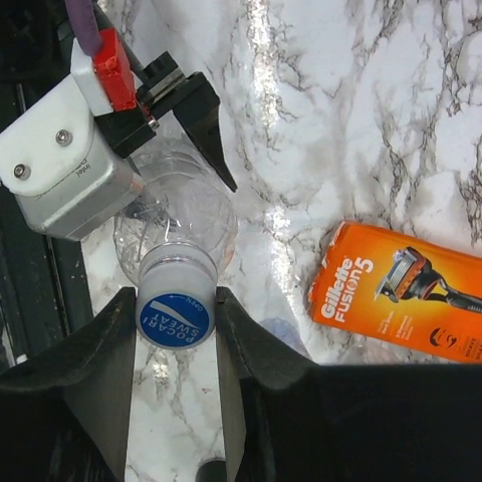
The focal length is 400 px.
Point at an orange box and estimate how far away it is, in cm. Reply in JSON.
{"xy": [386, 285], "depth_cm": 36.2}
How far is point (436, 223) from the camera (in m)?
0.366
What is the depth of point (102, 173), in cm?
13.4
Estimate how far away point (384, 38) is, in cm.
33.1
